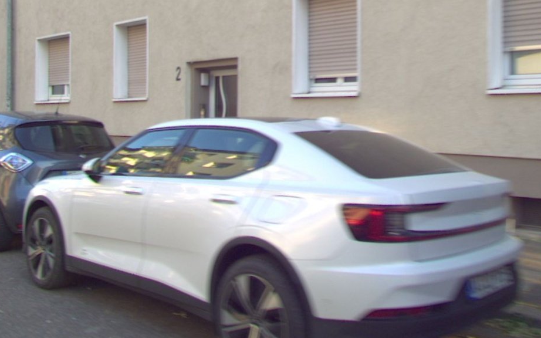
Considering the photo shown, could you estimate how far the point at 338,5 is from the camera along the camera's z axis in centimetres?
836

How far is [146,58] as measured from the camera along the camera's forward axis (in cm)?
1132

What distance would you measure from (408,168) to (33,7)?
543 inches

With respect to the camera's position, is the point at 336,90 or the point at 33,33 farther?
the point at 33,33

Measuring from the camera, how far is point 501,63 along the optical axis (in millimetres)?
6818

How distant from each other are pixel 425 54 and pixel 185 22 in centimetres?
492

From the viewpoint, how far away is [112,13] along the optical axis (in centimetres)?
1213

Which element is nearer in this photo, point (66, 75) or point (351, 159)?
point (351, 159)

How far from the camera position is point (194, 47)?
1030 centimetres

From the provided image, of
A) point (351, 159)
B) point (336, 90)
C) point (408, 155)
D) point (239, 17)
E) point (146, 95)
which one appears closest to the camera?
point (351, 159)

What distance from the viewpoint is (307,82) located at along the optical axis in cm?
899

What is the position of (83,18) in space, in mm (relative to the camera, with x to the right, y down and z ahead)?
(-4142, -3279, 13060)

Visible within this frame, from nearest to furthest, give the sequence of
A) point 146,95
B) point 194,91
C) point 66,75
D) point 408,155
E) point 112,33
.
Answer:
point 408,155, point 194,91, point 146,95, point 112,33, point 66,75

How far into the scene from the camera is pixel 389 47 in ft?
24.5

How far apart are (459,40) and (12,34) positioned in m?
13.0

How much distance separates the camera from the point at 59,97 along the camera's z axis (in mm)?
14735

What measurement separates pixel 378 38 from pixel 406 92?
0.83 meters

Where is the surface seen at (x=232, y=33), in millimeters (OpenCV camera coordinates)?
(-614, -2184, 9603)

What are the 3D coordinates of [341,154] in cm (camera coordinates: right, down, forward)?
(43, -9, 345)

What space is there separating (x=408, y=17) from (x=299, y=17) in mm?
2153

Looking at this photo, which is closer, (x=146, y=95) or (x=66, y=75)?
(x=146, y=95)

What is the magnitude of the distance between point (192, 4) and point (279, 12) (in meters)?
2.20

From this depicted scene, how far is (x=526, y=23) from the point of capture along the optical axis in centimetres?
648
